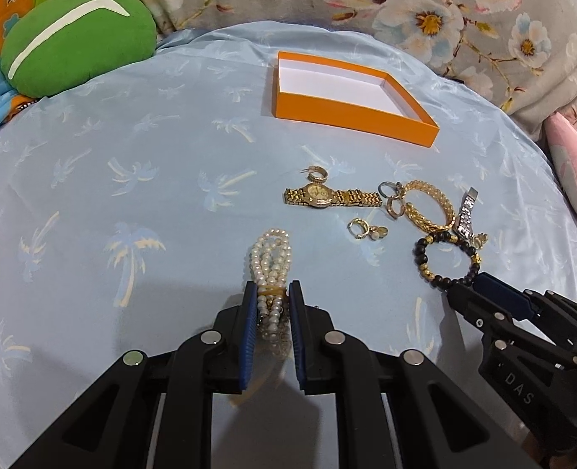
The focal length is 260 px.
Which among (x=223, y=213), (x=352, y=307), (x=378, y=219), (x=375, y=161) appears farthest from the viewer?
(x=375, y=161)

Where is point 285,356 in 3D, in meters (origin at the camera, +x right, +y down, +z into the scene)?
(-0.001, 0.060, 0.118)

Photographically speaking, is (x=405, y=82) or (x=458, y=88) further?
(x=458, y=88)

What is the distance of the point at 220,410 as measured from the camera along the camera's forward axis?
0.315ft

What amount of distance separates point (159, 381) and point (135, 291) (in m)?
0.076

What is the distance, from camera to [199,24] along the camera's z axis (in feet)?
1.343

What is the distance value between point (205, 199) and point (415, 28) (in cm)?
58.7

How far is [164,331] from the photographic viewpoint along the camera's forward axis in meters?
0.114

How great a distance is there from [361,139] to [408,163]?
0.058 m

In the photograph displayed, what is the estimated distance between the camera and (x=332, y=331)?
0.273ft

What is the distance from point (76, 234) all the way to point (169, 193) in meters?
0.077

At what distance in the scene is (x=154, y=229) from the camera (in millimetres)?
150

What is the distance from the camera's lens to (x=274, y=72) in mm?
355

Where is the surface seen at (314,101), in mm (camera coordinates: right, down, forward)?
(29, -140, 246)

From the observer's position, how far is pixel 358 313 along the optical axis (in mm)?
139

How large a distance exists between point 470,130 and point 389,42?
276 millimetres

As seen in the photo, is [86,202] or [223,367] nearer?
[223,367]

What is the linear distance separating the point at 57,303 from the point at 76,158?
15.0 centimetres

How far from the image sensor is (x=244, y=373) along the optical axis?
0.069 meters

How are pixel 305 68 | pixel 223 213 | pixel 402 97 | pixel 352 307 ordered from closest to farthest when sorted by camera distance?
pixel 352 307 → pixel 223 213 → pixel 402 97 → pixel 305 68

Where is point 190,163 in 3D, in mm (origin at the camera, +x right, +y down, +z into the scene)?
(-79, -57, 193)

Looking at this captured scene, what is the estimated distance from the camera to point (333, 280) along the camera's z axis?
5.91 inches

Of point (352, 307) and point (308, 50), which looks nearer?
point (352, 307)
